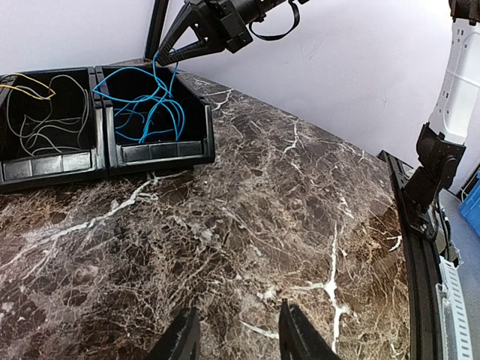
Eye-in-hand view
**What horizontal-and-vertical displacement aligns the gripper with the black bin near x=62, y=160?
a) 6.4 inches to the right and 0.9 inches up
b) 6.4 inches to the left and 0.9 inches up
c) 6.4 inches to the left and 0.9 inches down
d) 6.4 inches to the right and 0.9 inches down**
b

